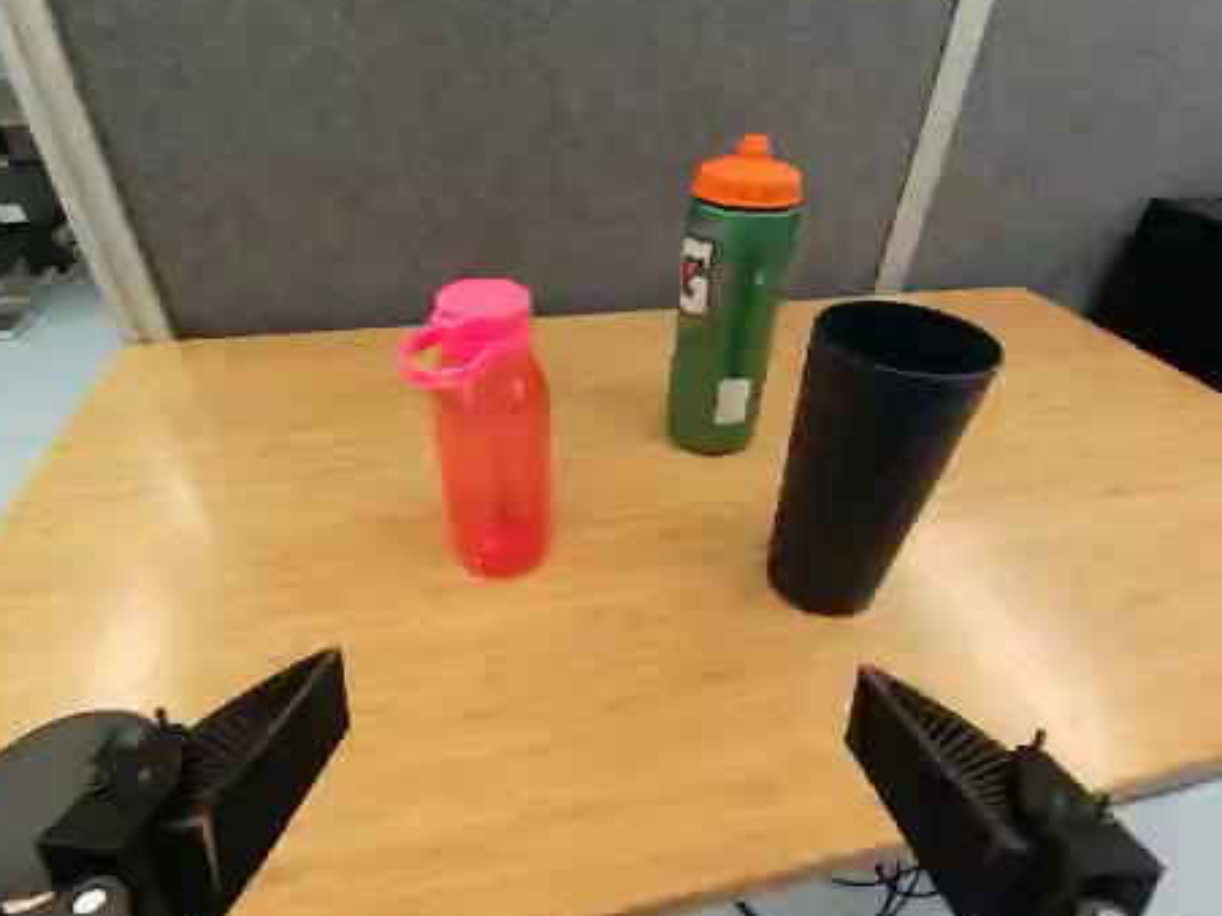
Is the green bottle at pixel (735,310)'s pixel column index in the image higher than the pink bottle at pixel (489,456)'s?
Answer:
Yes.
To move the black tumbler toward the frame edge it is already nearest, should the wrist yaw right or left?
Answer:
Left.
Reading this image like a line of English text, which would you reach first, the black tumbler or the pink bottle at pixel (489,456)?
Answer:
The pink bottle.
